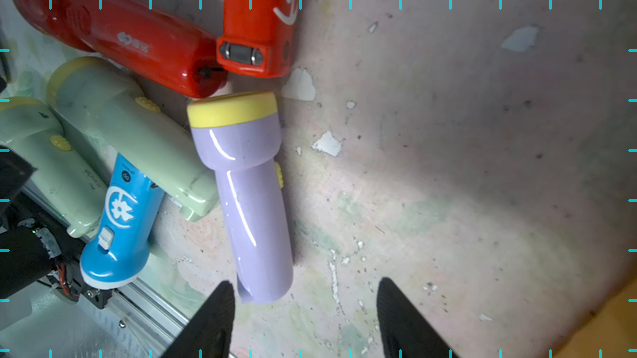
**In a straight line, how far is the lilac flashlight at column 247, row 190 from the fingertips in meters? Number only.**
0.054

